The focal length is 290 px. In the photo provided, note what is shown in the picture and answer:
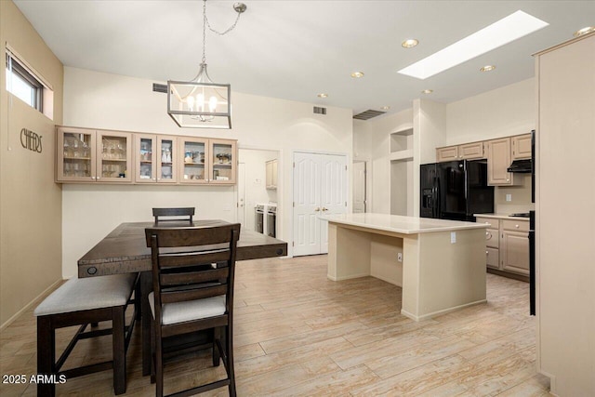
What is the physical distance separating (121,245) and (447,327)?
272 centimetres

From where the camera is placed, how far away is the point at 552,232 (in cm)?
171

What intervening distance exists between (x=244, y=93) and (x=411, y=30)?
2.85 meters

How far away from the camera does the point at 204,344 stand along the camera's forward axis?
1.98m

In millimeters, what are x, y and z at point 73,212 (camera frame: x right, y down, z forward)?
(-3085, 192, 4031)

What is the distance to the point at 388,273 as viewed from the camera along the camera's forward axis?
3.91 m

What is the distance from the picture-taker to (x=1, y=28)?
8.18ft

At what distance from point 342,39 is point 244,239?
100 inches

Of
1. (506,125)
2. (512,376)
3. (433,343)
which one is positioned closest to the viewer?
(512,376)

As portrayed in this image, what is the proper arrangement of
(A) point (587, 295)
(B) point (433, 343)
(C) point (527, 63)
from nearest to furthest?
(A) point (587, 295)
(B) point (433, 343)
(C) point (527, 63)

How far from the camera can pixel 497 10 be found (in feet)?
8.98

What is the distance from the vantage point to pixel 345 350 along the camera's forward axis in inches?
87.5

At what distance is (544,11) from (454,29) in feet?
2.47

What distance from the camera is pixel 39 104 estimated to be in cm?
350

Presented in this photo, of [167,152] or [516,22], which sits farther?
[167,152]

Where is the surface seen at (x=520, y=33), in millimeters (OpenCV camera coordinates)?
(2442, -1805, 3205)

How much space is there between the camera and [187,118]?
283cm

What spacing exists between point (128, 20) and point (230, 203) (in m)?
2.78

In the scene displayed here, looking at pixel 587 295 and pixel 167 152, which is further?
pixel 167 152

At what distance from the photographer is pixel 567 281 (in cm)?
164

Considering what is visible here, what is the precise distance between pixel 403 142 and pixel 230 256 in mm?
5909

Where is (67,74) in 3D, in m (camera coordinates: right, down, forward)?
(-3.13, -1.68, 3.97)

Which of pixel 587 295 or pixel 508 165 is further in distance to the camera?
pixel 508 165
